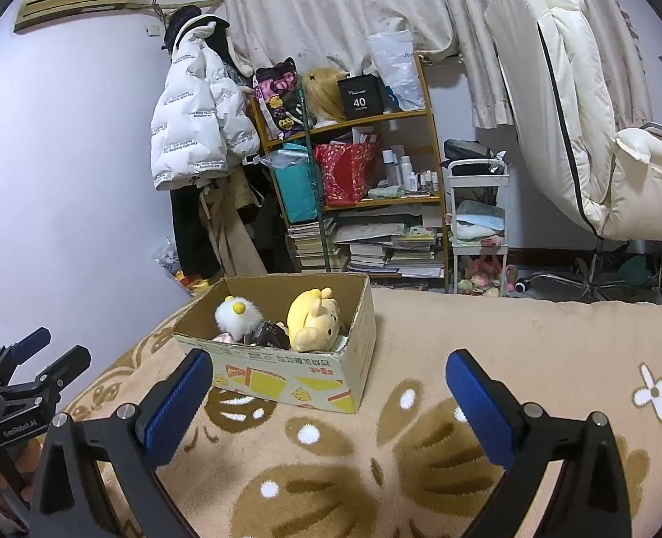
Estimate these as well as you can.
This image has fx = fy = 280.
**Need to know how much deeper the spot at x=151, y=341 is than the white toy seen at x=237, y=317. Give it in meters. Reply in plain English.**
Looks like 0.205 metres.

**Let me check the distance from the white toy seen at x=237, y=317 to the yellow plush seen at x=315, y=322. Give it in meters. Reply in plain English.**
The distance is about 0.120 metres.

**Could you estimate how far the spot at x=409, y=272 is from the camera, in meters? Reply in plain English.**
Around 1.134 metres.

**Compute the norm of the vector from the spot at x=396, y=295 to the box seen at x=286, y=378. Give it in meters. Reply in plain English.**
Roughly 0.283 metres.

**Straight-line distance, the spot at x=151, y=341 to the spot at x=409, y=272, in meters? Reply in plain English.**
Around 0.966 metres, point to point.

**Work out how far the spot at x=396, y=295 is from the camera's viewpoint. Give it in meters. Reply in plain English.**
It's about 0.504 metres away.

